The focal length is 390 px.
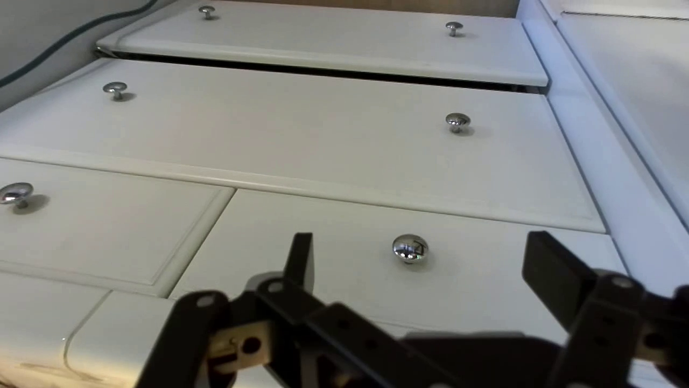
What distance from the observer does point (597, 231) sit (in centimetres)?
37.8

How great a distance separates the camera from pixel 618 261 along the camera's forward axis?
35.1 centimetres

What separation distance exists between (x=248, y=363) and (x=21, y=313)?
272 mm

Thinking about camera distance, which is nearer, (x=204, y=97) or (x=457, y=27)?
(x=204, y=97)

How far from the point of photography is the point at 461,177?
436 millimetres

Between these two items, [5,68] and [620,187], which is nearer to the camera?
[620,187]

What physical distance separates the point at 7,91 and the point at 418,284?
0.602m

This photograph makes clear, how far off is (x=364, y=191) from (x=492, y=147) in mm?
182

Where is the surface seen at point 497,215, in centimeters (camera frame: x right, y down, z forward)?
(14.9, 1.9, 39.0)

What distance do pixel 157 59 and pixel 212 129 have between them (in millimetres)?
276

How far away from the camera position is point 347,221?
38.3 cm

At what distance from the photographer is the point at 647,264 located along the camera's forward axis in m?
0.324

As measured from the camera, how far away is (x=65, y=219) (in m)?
0.380

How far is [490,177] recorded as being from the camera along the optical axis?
43.7cm

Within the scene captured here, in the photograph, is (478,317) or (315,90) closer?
(478,317)

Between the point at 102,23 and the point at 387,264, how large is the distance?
0.659 m

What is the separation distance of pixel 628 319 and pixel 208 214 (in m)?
0.356

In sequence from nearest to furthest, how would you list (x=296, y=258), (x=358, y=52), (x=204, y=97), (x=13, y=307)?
(x=296, y=258)
(x=13, y=307)
(x=204, y=97)
(x=358, y=52)

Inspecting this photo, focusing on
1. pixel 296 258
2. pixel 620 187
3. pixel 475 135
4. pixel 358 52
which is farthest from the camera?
pixel 358 52

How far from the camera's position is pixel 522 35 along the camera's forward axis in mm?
724

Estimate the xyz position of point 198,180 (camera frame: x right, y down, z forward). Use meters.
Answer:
(-0.162, -0.017, 0.432)

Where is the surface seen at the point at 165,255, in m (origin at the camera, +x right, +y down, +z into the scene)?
(-0.159, 0.052, 0.347)

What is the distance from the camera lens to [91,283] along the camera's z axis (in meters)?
0.319
